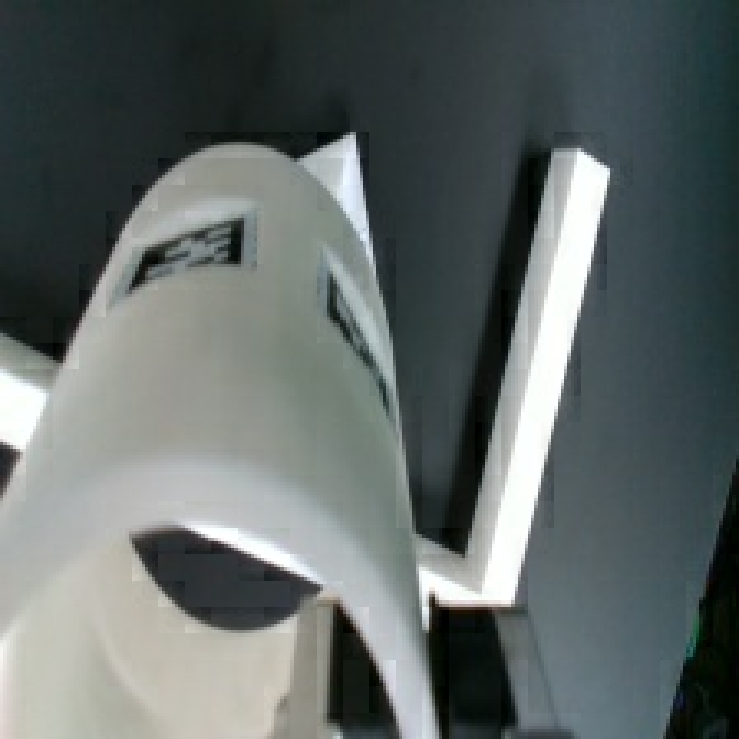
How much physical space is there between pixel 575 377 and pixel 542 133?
0.09 m

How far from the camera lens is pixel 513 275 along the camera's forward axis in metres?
0.32

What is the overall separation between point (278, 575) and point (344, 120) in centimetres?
15.6

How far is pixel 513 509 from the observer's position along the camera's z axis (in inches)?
11.82

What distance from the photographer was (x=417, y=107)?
29.7cm

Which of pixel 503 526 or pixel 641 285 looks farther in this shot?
pixel 641 285

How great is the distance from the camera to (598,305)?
32.7 cm

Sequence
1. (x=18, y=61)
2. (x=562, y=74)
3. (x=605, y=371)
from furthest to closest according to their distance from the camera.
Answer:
(x=605, y=371) → (x=562, y=74) → (x=18, y=61)

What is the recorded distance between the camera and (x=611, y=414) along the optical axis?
1.104ft

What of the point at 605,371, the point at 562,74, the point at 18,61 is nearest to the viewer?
the point at 18,61

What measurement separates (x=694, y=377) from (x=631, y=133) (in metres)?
0.10

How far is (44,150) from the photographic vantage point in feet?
0.89

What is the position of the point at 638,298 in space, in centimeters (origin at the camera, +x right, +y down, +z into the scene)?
(16.6, -2.3, 33.0)

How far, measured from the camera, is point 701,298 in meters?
0.34

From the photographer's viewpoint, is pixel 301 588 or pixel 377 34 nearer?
pixel 377 34

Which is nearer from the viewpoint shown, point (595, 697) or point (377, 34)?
point (377, 34)

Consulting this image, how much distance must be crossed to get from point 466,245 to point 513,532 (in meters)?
0.10

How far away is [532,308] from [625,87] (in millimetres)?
96

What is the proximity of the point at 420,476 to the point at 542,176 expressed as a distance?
12.5cm

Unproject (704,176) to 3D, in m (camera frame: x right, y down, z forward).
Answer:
(0.207, -0.066, 0.328)

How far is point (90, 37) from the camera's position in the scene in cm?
26.9

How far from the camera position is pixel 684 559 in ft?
1.17

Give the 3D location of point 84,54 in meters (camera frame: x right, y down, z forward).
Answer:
(-0.150, -0.090, 0.269)
